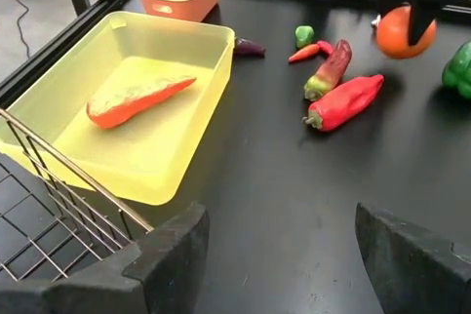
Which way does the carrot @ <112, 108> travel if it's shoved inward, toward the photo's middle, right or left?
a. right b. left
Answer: a.
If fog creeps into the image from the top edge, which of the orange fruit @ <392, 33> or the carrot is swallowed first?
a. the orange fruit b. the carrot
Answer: a.
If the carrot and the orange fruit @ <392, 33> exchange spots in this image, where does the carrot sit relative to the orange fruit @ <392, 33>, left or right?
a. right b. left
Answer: a.
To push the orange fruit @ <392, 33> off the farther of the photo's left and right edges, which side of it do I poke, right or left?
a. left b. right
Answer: b.
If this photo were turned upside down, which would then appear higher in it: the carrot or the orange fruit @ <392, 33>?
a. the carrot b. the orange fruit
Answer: a.
